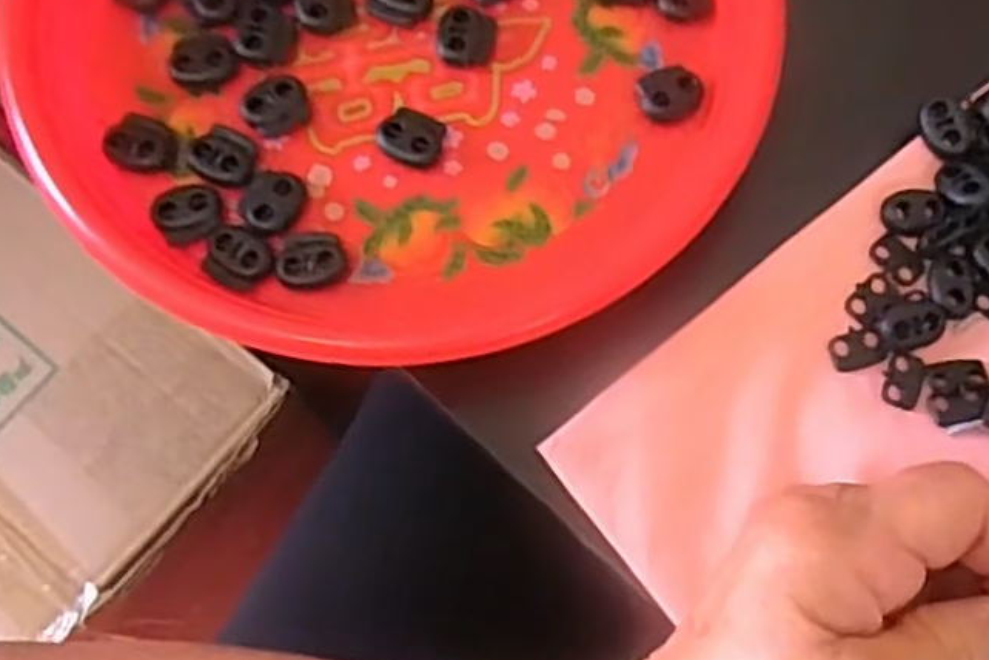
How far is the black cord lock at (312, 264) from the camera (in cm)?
32.1
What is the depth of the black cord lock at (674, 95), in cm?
33.9
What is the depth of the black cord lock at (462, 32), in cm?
34.0
